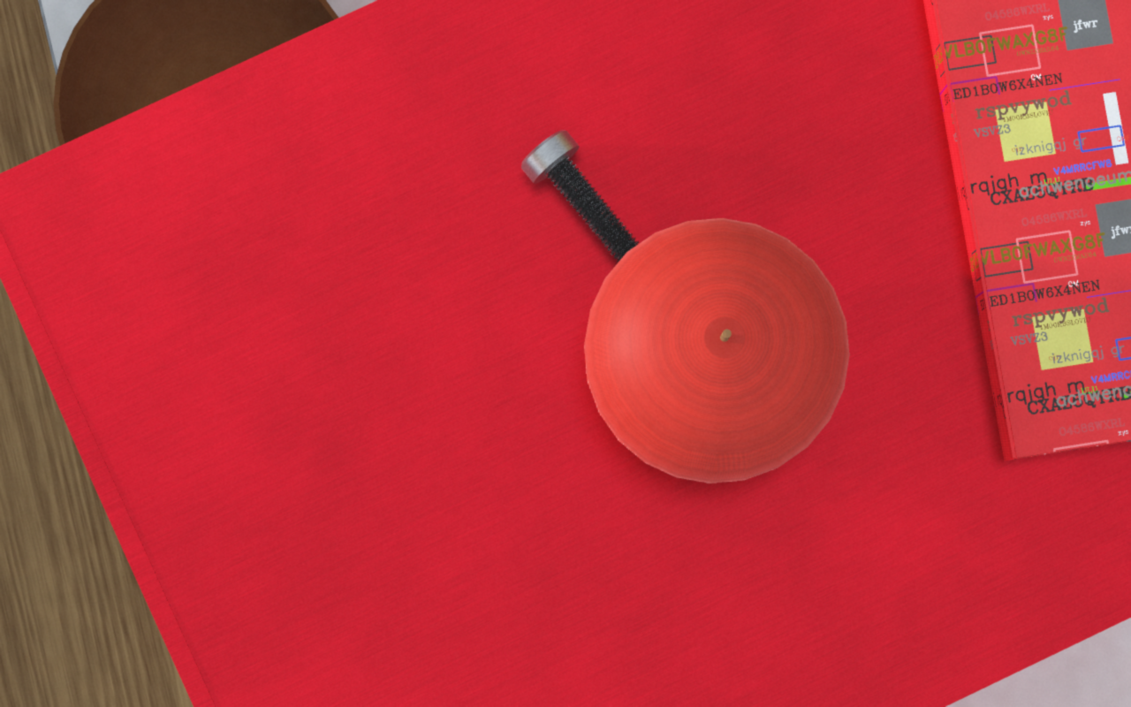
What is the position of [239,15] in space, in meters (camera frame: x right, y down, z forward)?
(-0.186, -0.193, 1.316)

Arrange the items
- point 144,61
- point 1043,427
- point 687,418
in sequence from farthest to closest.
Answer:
point 144,61, point 1043,427, point 687,418

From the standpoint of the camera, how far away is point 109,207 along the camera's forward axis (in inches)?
29.47

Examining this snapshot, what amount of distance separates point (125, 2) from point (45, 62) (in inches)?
36.95

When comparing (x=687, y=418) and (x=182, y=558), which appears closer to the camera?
(x=687, y=418)

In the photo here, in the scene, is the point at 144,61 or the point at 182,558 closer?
the point at 182,558

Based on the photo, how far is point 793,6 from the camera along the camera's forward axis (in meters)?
0.756

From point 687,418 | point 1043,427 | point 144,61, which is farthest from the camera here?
point 144,61

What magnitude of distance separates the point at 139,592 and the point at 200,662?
1.443m

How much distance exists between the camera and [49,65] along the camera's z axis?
2195mm

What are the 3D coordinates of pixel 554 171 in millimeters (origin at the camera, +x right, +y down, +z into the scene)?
(-4, -58, 737)

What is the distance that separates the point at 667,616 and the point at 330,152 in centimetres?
18.5

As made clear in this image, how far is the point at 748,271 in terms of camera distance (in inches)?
26.63

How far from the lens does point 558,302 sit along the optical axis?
746 millimetres

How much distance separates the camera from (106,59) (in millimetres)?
1303

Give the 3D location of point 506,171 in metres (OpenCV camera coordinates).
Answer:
(-0.019, -0.059, 0.750)

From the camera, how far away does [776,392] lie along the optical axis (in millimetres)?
673

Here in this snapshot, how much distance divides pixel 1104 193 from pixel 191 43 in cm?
71.5

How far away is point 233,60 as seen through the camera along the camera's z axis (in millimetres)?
1322

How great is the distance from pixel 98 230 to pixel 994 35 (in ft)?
0.970

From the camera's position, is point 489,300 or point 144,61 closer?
point 489,300

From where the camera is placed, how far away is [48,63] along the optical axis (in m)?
2.196

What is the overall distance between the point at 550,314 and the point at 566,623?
0.326 ft
